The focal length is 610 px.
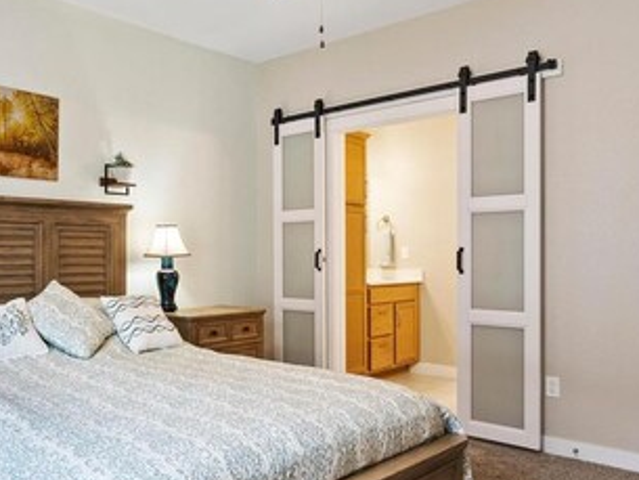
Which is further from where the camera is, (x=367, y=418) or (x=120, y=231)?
(x=120, y=231)

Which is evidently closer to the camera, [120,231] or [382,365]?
[120,231]

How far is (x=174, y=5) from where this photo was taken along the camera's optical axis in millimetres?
3976

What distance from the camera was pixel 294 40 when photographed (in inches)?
191

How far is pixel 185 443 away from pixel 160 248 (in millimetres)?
2600

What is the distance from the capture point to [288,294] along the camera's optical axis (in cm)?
510

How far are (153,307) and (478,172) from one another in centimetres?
223

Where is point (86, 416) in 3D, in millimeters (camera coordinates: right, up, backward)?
(-748, -571, -1849)

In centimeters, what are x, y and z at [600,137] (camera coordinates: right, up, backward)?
(150, 55, -391)

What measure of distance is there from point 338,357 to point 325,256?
2.59ft

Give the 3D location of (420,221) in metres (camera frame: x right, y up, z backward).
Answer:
(0.96, 0.17, -6.74)

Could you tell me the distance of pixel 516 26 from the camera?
165 inches

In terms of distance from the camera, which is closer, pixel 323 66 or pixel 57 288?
pixel 57 288

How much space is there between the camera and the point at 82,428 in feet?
5.62

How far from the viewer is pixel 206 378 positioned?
250 cm

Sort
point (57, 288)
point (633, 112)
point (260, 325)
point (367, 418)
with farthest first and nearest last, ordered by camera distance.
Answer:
1. point (260, 325)
2. point (633, 112)
3. point (57, 288)
4. point (367, 418)

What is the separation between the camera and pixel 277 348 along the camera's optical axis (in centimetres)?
514

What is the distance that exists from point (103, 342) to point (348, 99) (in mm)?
2725

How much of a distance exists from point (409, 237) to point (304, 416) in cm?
494

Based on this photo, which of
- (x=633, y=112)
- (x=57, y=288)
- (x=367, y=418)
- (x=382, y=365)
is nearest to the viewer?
(x=367, y=418)

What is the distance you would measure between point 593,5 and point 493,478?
2673 millimetres

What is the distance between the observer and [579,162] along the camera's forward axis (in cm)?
396

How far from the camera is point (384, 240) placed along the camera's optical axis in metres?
6.78
